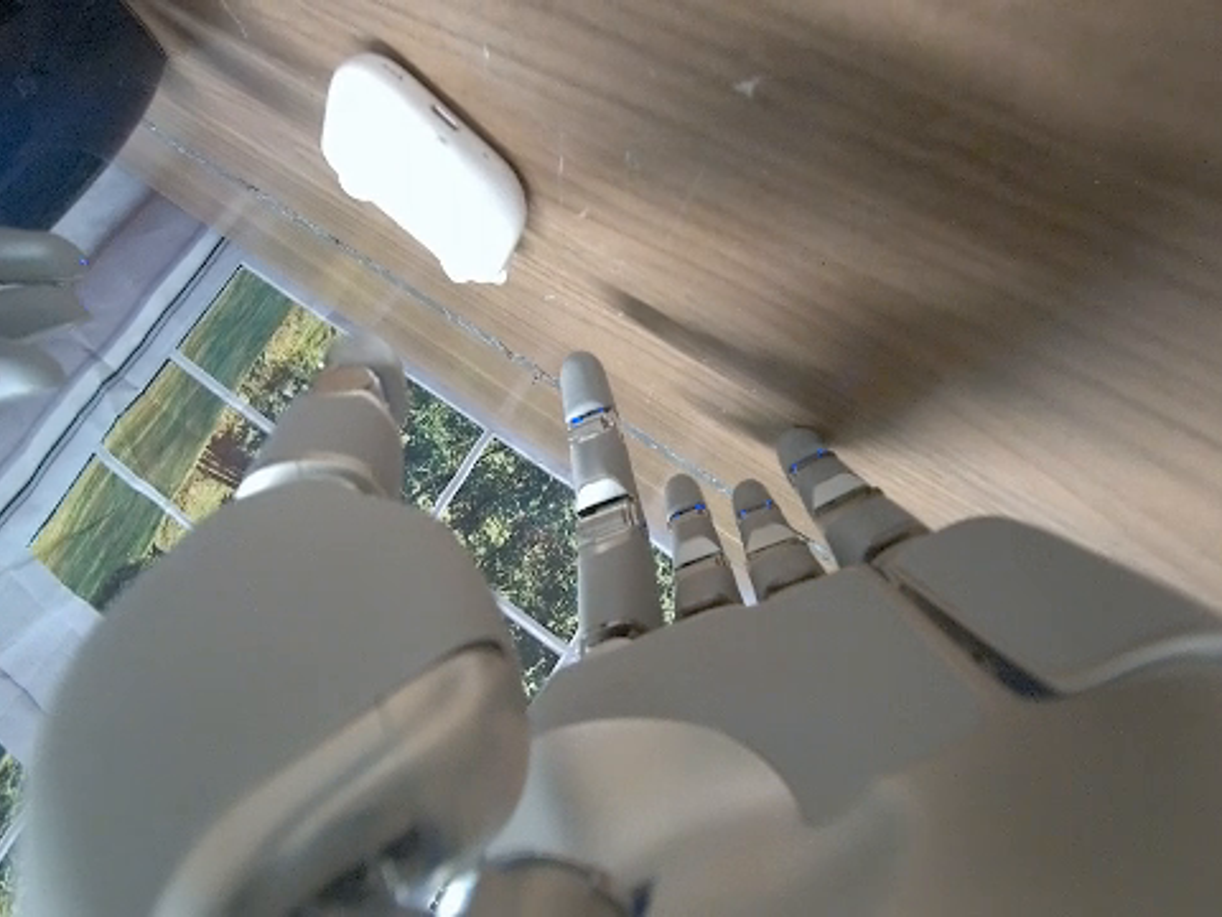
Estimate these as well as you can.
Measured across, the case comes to 3.5 cm.
